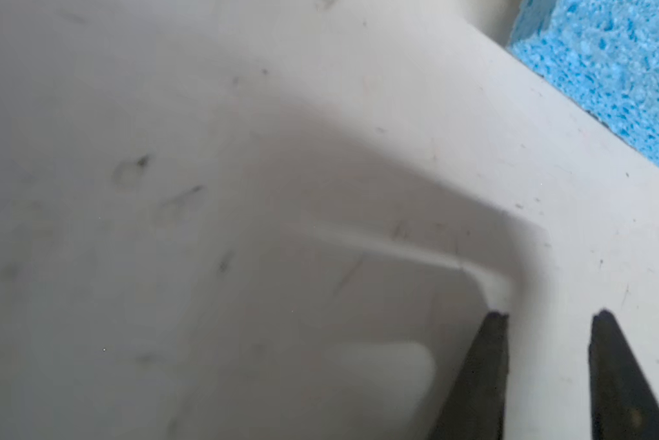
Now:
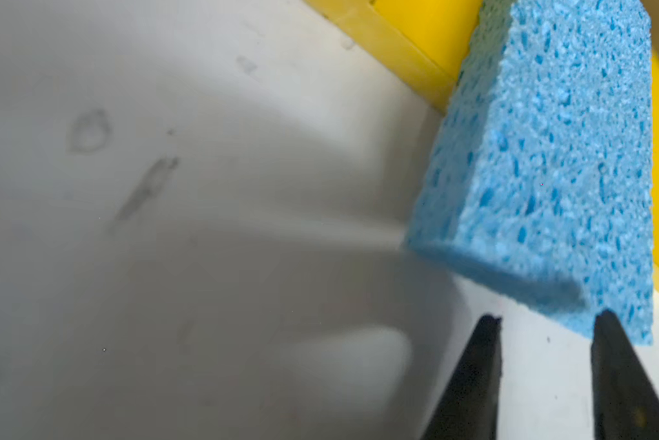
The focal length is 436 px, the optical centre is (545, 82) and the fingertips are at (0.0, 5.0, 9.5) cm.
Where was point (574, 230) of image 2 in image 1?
[647, 58]
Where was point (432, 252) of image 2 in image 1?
[529, 46]
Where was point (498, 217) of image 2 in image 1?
[582, 24]
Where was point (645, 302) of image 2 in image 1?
out of view
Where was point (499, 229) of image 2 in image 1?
[583, 32]
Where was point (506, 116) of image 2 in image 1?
out of view
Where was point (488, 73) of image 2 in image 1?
out of view
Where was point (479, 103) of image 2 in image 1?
out of view
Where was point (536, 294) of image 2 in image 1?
[613, 98]
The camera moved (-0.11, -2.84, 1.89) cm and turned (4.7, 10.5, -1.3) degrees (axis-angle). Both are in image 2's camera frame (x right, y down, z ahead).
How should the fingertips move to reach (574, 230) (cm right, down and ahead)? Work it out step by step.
Same point in image 1: (647, 58)
Lens distortion: small, but non-square pixels can throw off triangulation
Estimated depth ≈ 10.3 cm
Right of the camera ≈ 0.7 cm
Down from the camera ≈ 3.3 cm
From the fingertips = (right, down, depth) − fingertips = (0.7, 3.3, 10.3) − (0.0, 5.0, 9.5) = (0.7, -1.7, 0.8) cm
Between the fingers? maybe
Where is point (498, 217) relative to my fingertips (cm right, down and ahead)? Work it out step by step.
Same point in image 1: (582, 24)
Lens distortion: small, but non-square pixels can throw off triangulation
Estimated depth ≈ 8.4 cm
Right of the camera ≈ -0.9 cm
Down from the camera ≈ 2.4 cm
From the fingertips = (right, down, depth) − fingertips = (-0.9, 2.4, 8.4) − (0.0, 5.0, 9.5) = (-0.9, -2.6, -1.1) cm
Between the fingers? no
